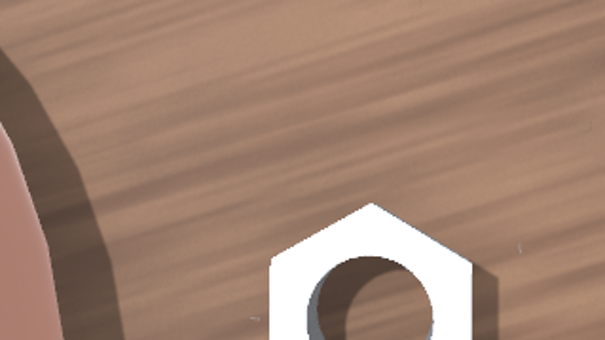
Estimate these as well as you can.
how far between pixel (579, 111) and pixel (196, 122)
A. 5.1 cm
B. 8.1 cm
B
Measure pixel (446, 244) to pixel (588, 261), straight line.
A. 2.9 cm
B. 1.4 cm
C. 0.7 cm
A
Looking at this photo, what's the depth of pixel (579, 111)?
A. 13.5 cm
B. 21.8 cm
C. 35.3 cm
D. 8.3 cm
B
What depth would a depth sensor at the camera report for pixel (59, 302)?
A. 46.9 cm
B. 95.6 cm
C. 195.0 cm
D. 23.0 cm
D
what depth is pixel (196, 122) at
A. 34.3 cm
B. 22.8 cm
B
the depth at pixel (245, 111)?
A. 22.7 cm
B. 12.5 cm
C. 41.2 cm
A
